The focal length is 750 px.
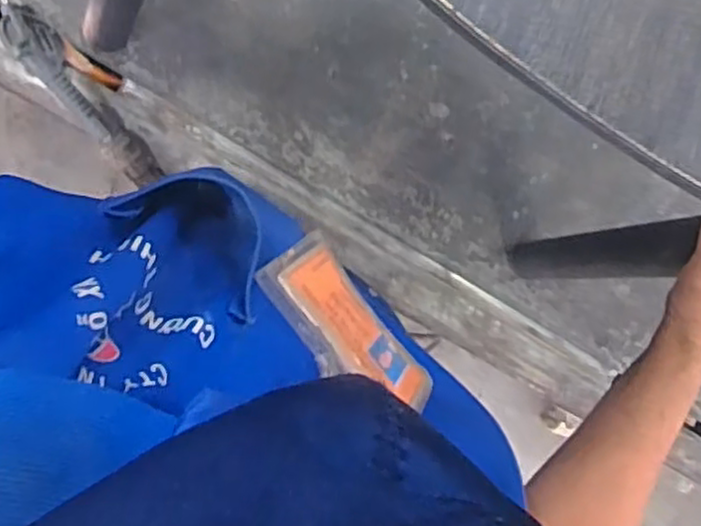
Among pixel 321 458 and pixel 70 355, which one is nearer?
pixel 321 458

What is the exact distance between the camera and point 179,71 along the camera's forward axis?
0.70 meters

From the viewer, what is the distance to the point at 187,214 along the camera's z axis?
0.35 meters

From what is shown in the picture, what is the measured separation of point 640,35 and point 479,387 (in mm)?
1323

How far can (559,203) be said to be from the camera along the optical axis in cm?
78.7

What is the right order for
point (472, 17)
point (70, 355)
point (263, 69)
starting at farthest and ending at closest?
point (263, 69) → point (472, 17) → point (70, 355)

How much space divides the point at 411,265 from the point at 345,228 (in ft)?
0.26

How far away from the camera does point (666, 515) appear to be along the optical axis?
1.66 meters

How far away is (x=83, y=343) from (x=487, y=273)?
1.978ft

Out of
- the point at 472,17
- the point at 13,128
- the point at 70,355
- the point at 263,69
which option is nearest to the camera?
the point at 70,355

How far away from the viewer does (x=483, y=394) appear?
1.55m

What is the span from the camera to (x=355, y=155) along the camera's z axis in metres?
0.74

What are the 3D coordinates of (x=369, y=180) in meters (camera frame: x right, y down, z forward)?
(0.019, -0.082, 0.742)

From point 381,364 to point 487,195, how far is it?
442 mm

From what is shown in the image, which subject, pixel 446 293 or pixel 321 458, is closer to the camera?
pixel 321 458

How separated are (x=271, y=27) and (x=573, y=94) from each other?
0.49 meters

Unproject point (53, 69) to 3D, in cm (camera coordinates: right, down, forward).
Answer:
(-25.8, -16.8, 64.8)

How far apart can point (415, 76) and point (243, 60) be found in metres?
0.17

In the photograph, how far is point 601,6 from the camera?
0.923 feet

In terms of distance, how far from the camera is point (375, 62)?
2.419ft

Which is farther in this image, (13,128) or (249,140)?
(13,128)

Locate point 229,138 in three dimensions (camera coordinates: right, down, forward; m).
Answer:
(-0.116, -0.119, 0.715)

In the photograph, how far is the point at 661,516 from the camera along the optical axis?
1.66 m
